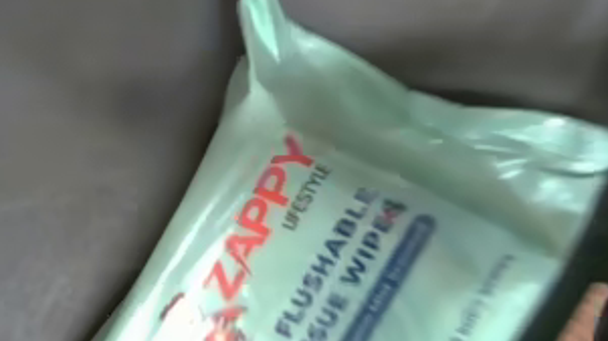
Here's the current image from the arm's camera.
viewer distance to the spot at pixel (81,279): 0.145 m
Euclidean the spot at pixel (81,279)–the spot at pixel (265,311): 0.042 m
the spot at pixel (400,128) distance to camera: 0.134 m
sensor-to-spot at pixel (330,243) distance: 0.134 m
